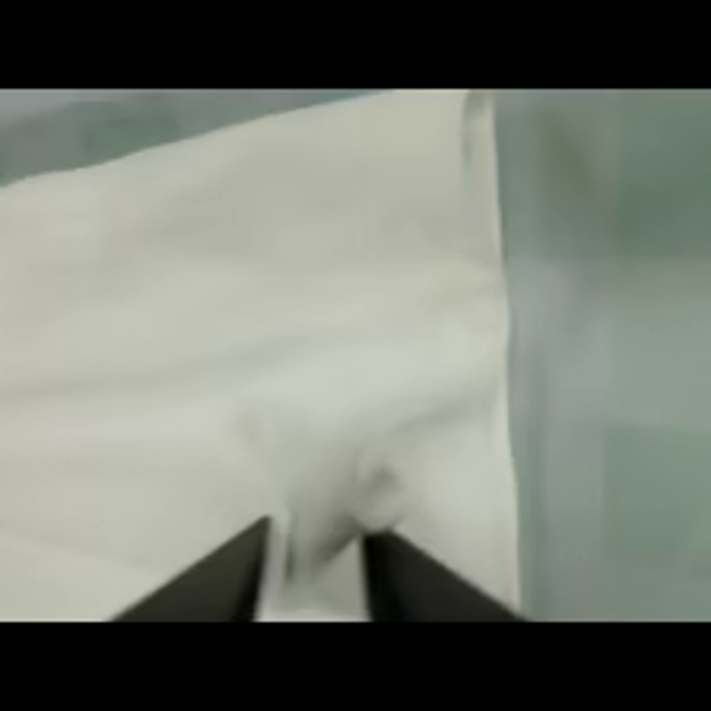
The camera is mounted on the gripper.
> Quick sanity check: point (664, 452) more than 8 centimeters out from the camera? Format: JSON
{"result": true}
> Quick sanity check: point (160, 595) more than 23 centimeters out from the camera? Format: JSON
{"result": false}
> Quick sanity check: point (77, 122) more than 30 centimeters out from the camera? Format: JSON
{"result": false}
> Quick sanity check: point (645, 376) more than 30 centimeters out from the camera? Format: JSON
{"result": false}
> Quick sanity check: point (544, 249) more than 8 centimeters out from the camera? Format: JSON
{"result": true}
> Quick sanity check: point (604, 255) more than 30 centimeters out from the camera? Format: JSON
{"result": false}
